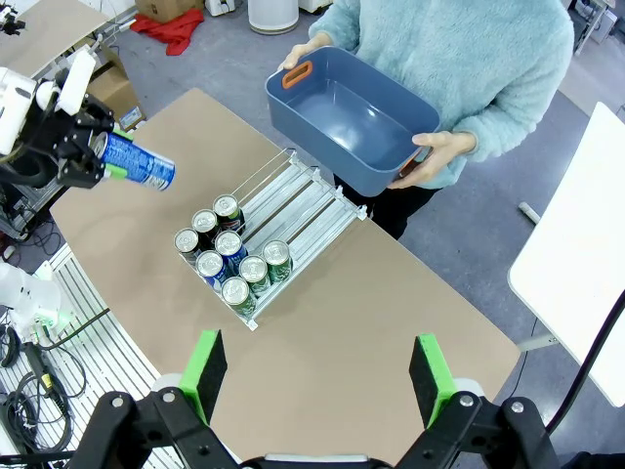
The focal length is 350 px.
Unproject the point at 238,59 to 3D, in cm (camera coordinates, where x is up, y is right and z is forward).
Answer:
(132.5, -52.0, 225.3)

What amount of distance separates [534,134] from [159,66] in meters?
2.840

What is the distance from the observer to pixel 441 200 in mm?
1903

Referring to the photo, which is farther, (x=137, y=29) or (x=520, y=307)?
(x=137, y=29)

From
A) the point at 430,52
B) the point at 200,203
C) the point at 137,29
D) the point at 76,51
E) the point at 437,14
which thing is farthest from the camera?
the point at 137,29

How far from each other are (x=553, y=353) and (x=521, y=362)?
0.236 meters

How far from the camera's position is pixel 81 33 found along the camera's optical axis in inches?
46.23

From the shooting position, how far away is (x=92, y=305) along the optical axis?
2.820ft

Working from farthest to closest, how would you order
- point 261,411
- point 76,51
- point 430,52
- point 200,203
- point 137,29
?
1. point 137,29
2. point 76,51
3. point 200,203
4. point 261,411
5. point 430,52

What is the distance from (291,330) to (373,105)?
503mm

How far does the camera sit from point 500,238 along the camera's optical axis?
1826mm

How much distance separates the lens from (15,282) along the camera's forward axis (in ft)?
2.177

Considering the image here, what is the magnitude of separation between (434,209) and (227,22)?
2.201 m

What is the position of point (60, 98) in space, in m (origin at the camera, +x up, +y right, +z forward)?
(0.150, -0.260, 0.275)

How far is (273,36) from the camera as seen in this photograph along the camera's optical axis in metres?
2.357

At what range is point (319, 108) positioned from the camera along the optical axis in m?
0.691

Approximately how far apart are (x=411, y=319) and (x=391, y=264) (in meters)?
0.136

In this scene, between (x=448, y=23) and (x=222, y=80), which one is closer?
(x=448, y=23)

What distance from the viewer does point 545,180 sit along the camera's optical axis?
1991 millimetres

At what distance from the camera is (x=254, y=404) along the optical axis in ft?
2.197

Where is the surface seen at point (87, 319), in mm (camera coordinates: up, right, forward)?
(-218, -639, 847)

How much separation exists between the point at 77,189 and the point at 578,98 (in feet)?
11.918
